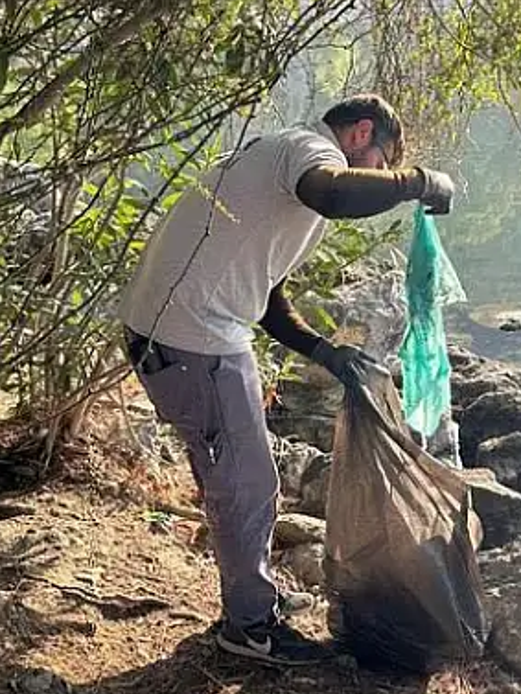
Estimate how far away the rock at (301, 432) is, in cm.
545.7
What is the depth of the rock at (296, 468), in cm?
473.8
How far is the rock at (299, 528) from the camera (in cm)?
401.2
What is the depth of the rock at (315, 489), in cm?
454.7
